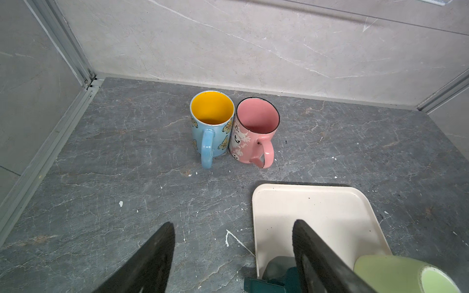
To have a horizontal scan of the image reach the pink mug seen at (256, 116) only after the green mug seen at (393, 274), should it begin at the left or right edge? right
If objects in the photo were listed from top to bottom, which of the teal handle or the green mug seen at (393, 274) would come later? the green mug
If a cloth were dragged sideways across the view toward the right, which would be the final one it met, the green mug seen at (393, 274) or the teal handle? the green mug
